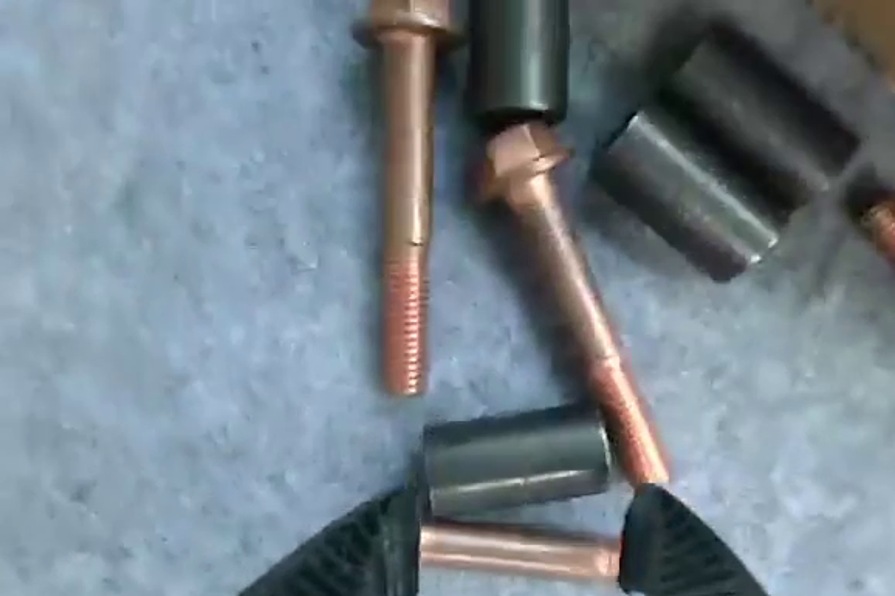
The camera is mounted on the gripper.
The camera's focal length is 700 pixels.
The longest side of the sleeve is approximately 35 millimetres.
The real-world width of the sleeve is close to 17 millimetres.
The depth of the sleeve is 131 millimetres.
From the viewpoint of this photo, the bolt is 138 millimetres away.
